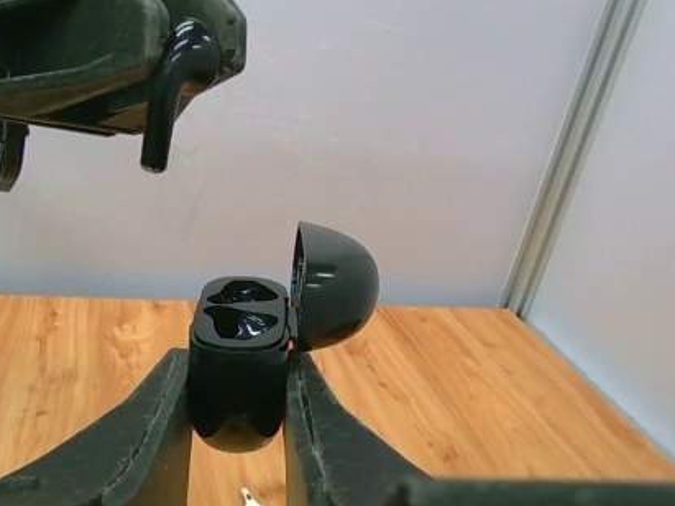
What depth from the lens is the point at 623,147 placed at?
0.811 meters

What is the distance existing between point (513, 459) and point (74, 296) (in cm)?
53.6

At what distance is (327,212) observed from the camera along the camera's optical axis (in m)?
0.827

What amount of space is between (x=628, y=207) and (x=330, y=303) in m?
0.760

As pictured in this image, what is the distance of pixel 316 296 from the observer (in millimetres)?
124

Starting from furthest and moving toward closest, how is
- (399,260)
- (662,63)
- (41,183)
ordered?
(399,260) → (662,63) → (41,183)

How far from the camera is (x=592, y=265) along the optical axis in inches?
33.35

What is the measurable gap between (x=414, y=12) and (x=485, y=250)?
0.343 metres

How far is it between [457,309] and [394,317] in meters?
0.109

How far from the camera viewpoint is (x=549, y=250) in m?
0.923

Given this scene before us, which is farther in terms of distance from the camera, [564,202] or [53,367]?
[564,202]

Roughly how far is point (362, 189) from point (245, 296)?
2.272 feet

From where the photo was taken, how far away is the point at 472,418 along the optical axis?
0.678 m

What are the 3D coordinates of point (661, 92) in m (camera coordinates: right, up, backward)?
(0.362, 0.179, -0.766)

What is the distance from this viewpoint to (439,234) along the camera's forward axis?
0.891 meters

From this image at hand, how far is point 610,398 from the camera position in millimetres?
789

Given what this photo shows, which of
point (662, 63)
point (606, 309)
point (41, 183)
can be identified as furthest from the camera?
point (606, 309)

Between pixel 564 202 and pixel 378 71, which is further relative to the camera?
pixel 564 202

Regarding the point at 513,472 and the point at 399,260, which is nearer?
the point at 513,472

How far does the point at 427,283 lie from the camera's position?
3.015 ft

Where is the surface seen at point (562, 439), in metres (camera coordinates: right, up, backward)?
(0.231, -0.194, -0.678)

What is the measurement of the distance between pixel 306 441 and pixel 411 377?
0.653 metres

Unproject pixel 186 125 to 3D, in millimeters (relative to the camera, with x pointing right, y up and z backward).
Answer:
(-174, 146, -725)
